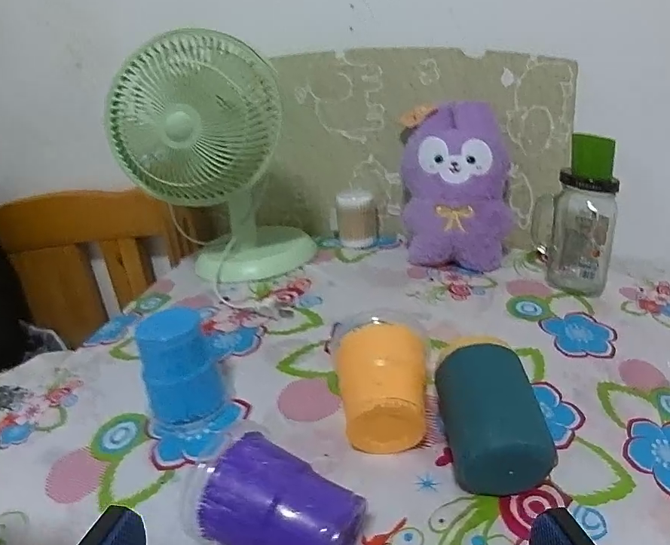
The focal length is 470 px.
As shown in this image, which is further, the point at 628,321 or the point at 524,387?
the point at 628,321

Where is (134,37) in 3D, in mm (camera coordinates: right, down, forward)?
(-329, -420, 668)

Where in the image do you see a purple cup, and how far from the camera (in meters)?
(284, 511), 0.198 meters

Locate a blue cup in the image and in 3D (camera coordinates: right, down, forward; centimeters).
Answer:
[181,368], at (-11.5, 6.9, 32.8)

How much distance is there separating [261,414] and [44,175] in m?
0.799

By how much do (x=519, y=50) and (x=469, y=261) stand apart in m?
0.307

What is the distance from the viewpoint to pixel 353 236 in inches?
26.62

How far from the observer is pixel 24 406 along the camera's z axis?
380 mm

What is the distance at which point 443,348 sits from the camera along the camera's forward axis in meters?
0.415

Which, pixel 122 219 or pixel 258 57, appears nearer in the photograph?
pixel 258 57

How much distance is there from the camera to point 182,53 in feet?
1.510

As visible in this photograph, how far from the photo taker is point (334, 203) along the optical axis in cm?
71.1

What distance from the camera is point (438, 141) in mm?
569

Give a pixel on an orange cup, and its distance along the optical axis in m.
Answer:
[383, 392], 0.286 m

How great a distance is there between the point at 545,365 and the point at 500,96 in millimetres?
385

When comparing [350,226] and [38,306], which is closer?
[350,226]

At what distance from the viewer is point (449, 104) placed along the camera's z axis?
593mm

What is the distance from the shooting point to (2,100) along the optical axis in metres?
0.776

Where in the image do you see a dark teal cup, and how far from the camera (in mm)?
(491, 420), 255 mm

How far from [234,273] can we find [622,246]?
1.836 feet

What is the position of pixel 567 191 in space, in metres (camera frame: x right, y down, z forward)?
(0.263, -0.104, 0.483)
